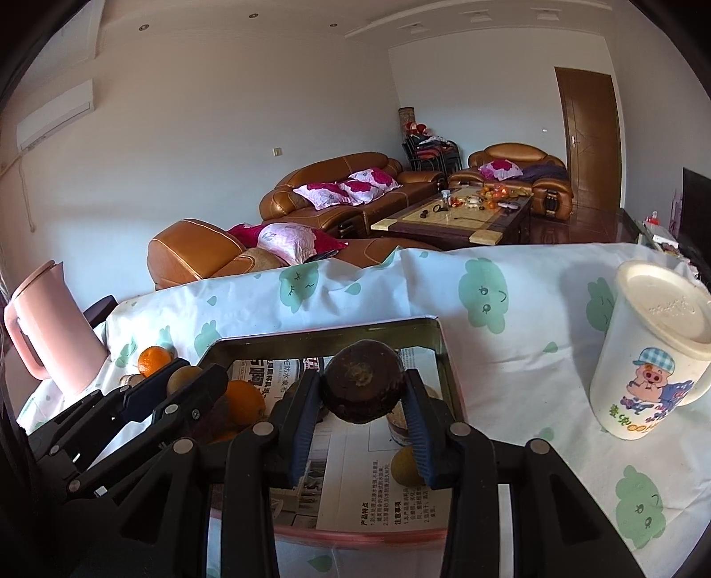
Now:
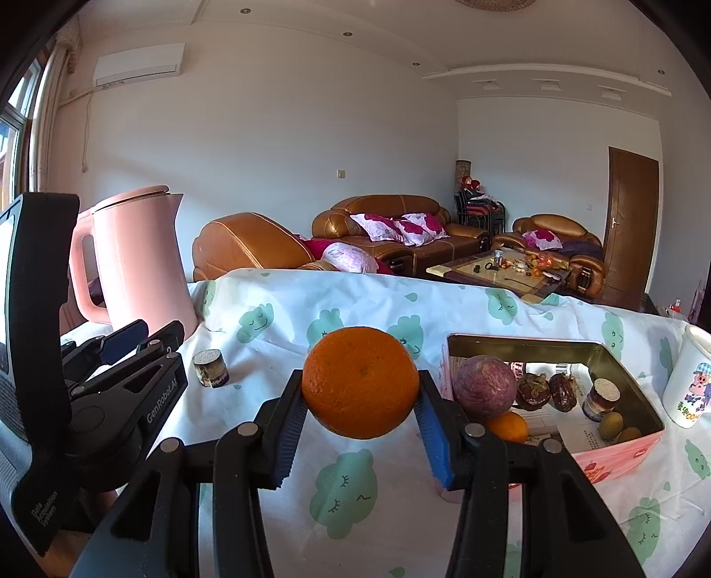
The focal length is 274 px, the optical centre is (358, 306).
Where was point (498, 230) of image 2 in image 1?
[455, 169]
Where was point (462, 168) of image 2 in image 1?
[406, 115]
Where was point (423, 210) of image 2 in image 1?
[370, 165]
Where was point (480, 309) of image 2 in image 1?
[270, 298]
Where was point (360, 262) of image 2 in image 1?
[294, 239]
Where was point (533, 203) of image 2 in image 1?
[485, 135]
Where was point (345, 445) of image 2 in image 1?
hidden
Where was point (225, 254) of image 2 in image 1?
[168, 267]
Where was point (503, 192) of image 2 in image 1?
[452, 130]
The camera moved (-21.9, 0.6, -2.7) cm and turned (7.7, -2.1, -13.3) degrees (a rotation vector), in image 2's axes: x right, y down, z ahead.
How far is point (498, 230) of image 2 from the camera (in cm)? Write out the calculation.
In image 1: (455, 169)
Lens distortion: too large to triangulate
Estimated depth ≈ 372.8 cm
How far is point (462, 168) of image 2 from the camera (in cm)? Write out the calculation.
In image 1: (406, 115)
Lens distortion: too large to triangulate
Estimated depth ≈ 401.6 cm
